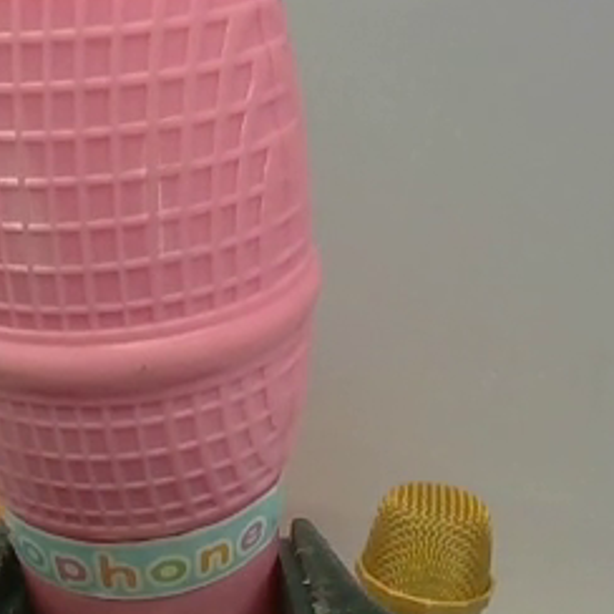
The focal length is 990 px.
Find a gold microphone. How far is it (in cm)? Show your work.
Position in the image: (426, 554)
Opposite edges: (370, 528), (492, 589)
Size in pixels = √((492 − 370)² + (589 − 528)²) = 136 px
Physical size ≈ 4.8 cm
Depth = focal length × physical size / size in pixels = 990 × 4.8 / 136 = 34.9 cm
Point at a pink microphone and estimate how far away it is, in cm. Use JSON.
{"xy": [101, 139], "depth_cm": 8.4}
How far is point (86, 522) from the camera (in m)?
0.107
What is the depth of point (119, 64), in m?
0.082
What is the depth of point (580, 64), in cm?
36.0
